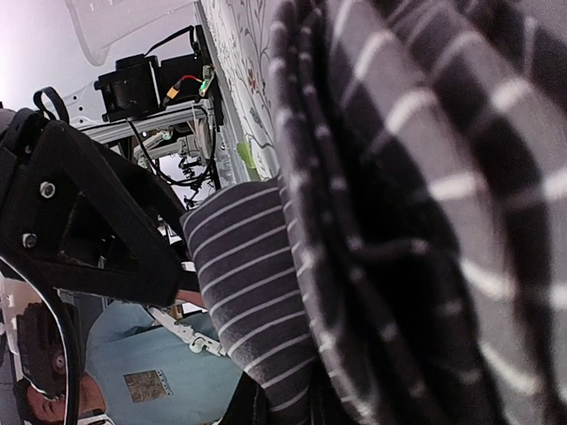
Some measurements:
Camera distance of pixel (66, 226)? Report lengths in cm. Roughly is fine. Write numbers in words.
Ten centimetres.
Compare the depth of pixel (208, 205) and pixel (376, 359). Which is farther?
Pixel (208, 205).
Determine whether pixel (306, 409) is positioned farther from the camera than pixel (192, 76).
Nope.
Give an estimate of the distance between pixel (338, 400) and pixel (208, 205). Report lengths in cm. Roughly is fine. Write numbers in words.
Seven centimetres.
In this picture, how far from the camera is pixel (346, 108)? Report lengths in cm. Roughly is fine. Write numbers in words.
Seven centimetres.
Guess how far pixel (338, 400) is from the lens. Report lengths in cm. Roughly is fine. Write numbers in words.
Six centimetres.
